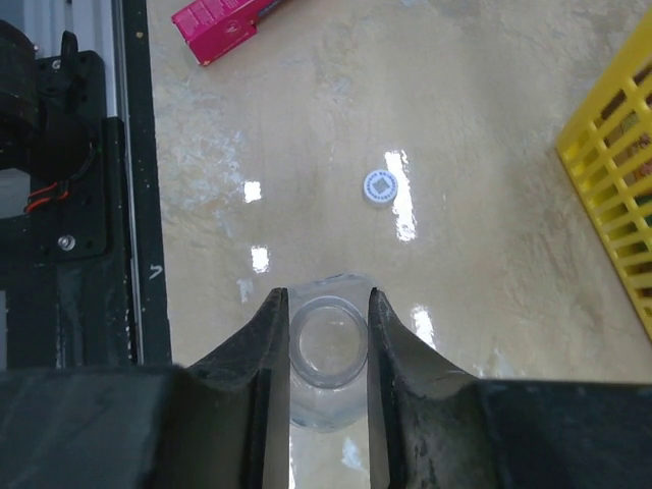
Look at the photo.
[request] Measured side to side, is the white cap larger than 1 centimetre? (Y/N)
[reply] Y
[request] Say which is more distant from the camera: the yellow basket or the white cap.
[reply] the white cap
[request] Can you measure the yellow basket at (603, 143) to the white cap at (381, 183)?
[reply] It's about 15.9 centimetres.
